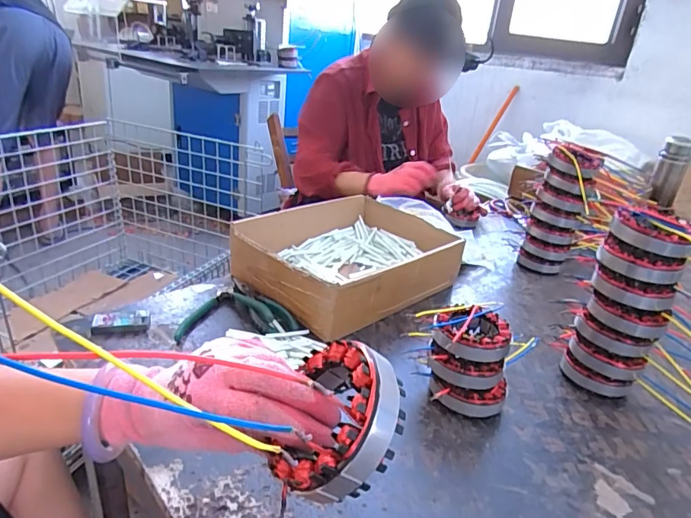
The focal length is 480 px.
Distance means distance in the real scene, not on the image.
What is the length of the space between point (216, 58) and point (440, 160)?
1152 mm

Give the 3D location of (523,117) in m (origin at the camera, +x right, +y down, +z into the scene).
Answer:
(0.733, -0.585, 1.970)

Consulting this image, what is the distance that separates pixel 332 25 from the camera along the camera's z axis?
2.483 meters

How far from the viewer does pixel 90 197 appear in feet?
5.133

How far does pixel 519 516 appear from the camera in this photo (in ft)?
1.412

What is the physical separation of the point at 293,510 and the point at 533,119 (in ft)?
6.274

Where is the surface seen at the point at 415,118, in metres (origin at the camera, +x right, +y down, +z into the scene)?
(0.186, -0.374, 1.265)

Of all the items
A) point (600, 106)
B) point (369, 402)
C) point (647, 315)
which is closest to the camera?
point (369, 402)

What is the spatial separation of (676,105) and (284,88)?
1478 mm

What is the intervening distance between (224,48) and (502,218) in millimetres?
1404

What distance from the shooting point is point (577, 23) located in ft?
5.527

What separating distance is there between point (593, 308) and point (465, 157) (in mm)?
1585

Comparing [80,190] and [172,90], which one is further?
[172,90]

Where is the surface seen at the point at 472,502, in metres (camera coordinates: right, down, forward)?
(0.117, 0.223, 0.437)

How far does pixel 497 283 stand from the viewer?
0.862 m

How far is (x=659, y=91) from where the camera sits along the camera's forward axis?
169.1cm

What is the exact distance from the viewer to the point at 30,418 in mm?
314

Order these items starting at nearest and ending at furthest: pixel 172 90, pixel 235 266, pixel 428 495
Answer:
pixel 428 495, pixel 235 266, pixel 172 90

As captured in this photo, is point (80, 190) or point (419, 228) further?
point (80, 190)

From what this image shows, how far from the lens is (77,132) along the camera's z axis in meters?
1.450

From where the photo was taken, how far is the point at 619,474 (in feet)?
1.597

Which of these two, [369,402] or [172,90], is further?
[172,90]

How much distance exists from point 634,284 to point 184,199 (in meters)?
1.342
